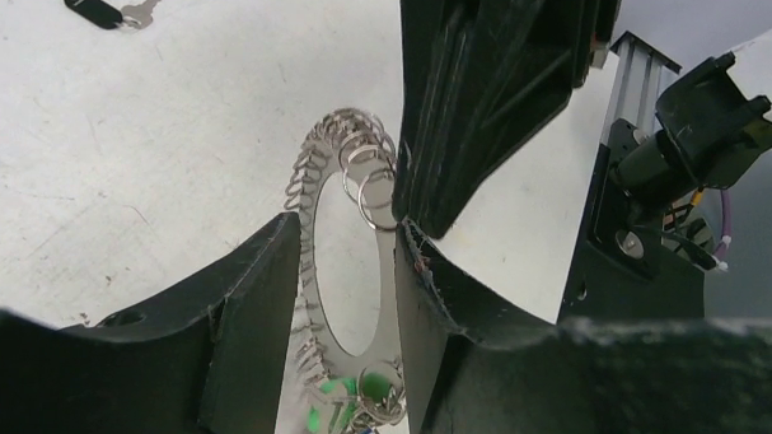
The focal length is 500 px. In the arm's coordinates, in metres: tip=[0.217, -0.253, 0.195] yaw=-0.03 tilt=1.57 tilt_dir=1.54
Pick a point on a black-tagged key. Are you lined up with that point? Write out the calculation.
Black-tagged key: pixel (80, 1)
Where the gripper would land if lowered vertically: (248, 387)
Error right in the image ≈ -0.179 m
Error up in the image ≈ 0.268 m
Image right, in the arm's axes = (cos(yaw), sin(yaw)) = (cos(-0.03), sin(-0.03)) = (1.000, -0.030)
Image up, in the arm's axes = (-sin(yaw), cos(yaw)) = (0.030, 1.000)
Move = error right * image right + error up * image up = -0.179 * (1.000, -0.030) + 0.268 * (0.030, 1.000) = (-0.171, 0.273) m
New position = tip + move = (0.217, -0.253) + (-0.171, 0.273) = (0.046, 0.020) m
Distance to move = sqrt((-0.171)^2 + 0.273^2) = 0.322 m
Lined up (within 0.02 m)? 0.322 >= 0.02, so no
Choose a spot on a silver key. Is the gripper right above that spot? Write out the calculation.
Silver key: pixel (137, 17)
Where the gripper would land if lowered vertically: (248, 387)
Error right in the image ≈ -0.136 m
Error up in the image ≈ 0.272 m
Image right, in the arm's axes = (cos(yaw), sin(yaw)) = (cos(-0.03), sin(-0.03)) = (1.000, -0.030)
Image up, in the arm's axes = (-sin(yaw), cos(yaw)) = (0.030, 1.000)
Move = error right * image right + error up * image up = -0.136 * (1.000, -0.030) + 0.272 * (0.030, 1.000) = (-0.128, 0.276) m
New position = tip + move = (0.217, -0.253) + (-0.128, 0.276) = (0.089, 0.023) m
Distance to move = sqrt((-0.128)^2 + 0.276^2) = 0.304 m
Lined up (within 0.02 m)? 0.304 >= 0.02, so no
